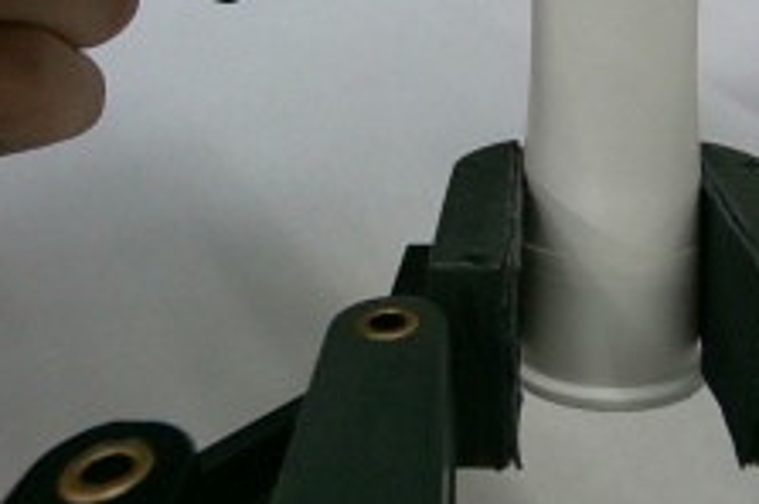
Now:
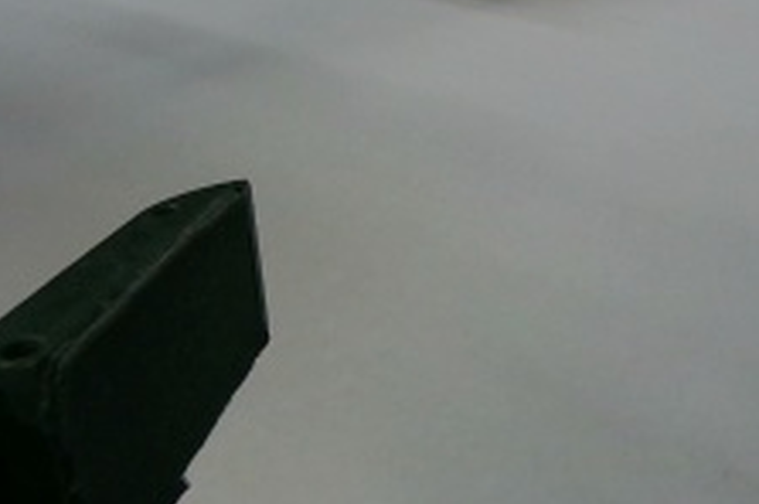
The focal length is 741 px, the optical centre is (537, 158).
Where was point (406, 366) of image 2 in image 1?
out of view
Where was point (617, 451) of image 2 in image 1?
out of view
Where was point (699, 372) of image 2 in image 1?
out of view
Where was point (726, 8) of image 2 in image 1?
out of view
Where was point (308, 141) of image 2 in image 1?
hidden
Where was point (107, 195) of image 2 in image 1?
hidden
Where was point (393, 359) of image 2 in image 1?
out of view
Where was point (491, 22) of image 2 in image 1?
out of view
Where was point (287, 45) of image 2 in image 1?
hidden
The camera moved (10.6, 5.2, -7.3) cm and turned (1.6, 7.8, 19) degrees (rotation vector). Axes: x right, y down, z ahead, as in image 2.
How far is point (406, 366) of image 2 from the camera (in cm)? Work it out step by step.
Match in image 1: out of view, so can't triangulate
Estimated depth ≈ 19.2 cm
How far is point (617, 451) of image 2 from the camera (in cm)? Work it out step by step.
Match in image 1: out of view, so can't triangulate
Estimated depth ≈ 16.8 cm
